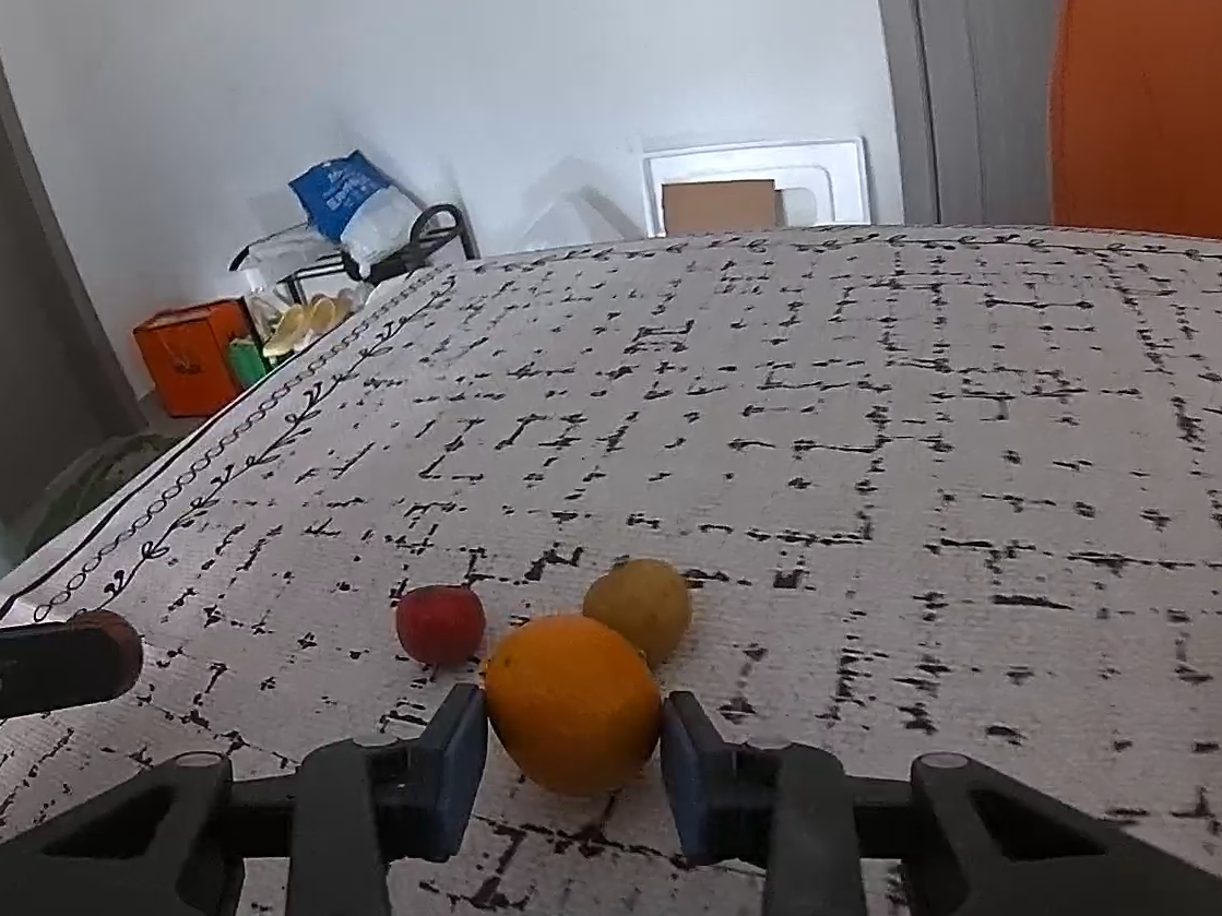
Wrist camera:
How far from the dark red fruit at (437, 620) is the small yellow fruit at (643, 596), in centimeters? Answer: 6 centimeters
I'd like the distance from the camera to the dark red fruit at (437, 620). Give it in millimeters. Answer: 208 millimeters
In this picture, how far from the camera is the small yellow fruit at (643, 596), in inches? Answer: 8 inches
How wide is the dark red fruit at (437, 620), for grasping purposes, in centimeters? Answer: 2 centimeters
